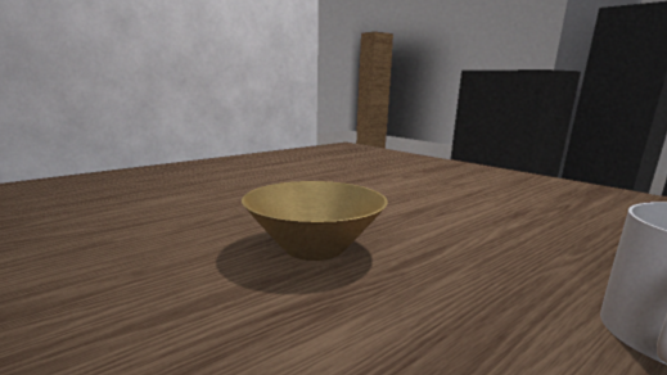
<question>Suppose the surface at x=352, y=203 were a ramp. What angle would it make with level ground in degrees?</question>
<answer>53 degrees.</answer>
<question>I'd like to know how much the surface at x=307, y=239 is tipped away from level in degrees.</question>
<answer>53 degrees.</answer>
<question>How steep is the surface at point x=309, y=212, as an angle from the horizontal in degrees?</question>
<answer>52 degrees.</answer>
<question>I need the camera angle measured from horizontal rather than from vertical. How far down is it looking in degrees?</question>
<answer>14 degrees.</answer>
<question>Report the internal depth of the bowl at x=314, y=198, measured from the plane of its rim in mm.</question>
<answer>35 mm.</answer>
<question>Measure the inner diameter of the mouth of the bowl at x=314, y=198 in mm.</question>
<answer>104 mm.</answer>
